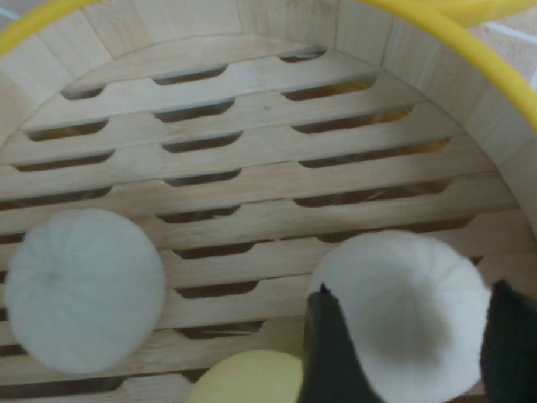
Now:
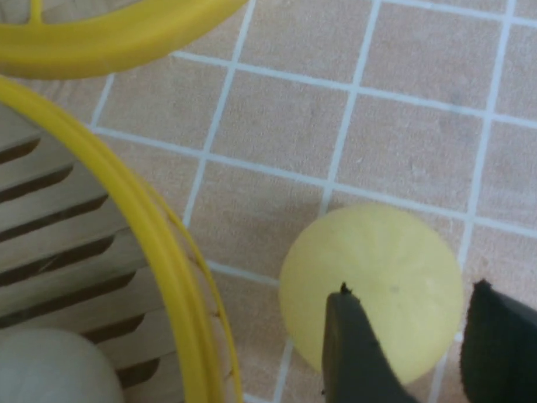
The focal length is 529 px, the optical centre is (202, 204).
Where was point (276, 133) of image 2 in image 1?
out of view
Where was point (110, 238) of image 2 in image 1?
[448, 181]
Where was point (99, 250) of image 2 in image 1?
[435, 190]
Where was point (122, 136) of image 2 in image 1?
hidden
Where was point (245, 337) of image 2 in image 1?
out of view
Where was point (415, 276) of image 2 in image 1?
out of view
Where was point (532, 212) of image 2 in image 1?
out of view
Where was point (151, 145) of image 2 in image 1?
hidden
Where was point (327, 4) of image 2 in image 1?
out of view
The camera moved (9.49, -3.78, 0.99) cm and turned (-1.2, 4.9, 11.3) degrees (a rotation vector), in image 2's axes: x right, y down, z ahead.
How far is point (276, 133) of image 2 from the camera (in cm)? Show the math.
Match in image 1: out of view, so can't triangulate
Depth by eye ≈ 20.7 cm
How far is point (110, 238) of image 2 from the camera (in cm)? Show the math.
Match in image 1: (448, 181)
Lens distortion: small
Corrected for the turn = (448, 181) rotated by (1.2, -4.9, -11.3) degrees = (386, 129)
Shift in x = 386 - 110 = 276 px
Pixels from centre = 386 - 202 = 184 px
Depth = (focal length · move right - pixels from centre · move ahead) / shift = (529 · 9.49 - 184 · 0.99) / 276 = (5020.21 - 182.16) / 276 = 4838.05 / 276 = 17.5 cm
